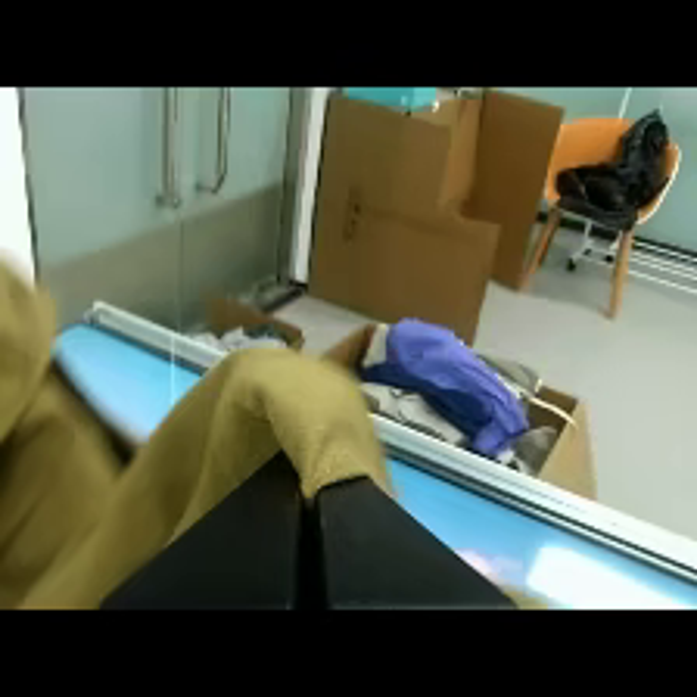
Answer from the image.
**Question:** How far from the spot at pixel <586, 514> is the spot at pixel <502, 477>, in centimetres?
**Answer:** approx 12.0 centimetres

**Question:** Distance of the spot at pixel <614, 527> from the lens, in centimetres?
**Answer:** It's roughly 94.4 centimetres from the lens.

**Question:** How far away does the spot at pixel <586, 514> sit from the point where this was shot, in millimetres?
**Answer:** That's 960 millimetres.

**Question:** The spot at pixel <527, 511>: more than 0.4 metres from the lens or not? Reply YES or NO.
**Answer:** YES

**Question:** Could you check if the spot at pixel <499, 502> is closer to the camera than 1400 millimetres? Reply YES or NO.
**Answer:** YES

